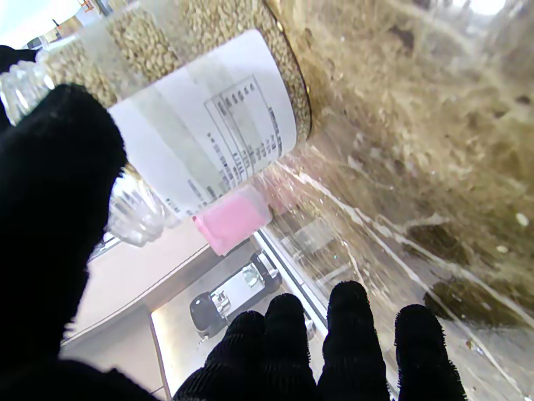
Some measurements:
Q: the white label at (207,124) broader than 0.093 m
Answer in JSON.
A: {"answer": false}
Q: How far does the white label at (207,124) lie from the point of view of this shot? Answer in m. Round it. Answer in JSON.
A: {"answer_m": 0.12}
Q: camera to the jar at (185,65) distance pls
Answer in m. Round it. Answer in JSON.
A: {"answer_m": 0.11}
